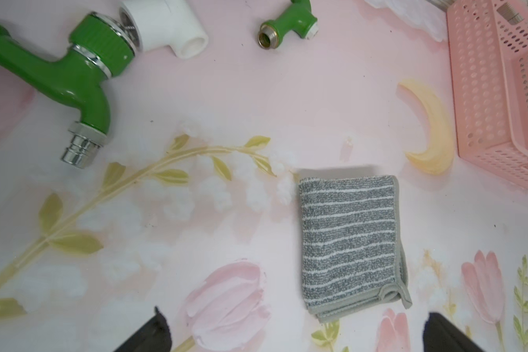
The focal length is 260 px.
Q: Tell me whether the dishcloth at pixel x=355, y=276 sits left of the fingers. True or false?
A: false
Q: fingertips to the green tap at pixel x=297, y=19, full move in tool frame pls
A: It's 0.1 cm right, 10.5 cm up and 30.0 cm forward.
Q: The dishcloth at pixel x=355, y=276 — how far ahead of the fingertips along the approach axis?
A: 14.7 cm along the approach axis.
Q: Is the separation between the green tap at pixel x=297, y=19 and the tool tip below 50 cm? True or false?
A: true
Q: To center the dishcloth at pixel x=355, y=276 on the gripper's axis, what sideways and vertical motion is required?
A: In the tool frame, pointing the fingers straight at the dishcloth at pixel x=355, y=276 calls for a shift of 6.2 cm right and 12.7 cm down.
